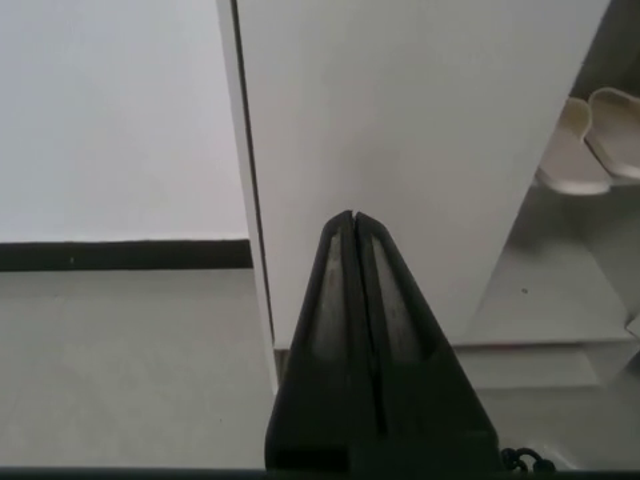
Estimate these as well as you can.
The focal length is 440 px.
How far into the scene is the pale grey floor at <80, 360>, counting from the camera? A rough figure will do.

665 mm.

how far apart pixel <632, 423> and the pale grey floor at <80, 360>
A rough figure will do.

804 mm.

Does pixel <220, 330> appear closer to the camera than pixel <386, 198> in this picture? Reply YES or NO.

NO.

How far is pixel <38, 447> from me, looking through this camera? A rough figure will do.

576 mm.

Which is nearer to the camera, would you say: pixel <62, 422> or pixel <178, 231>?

Pixel <62, 422>.

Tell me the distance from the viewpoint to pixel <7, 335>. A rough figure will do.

695 mm.

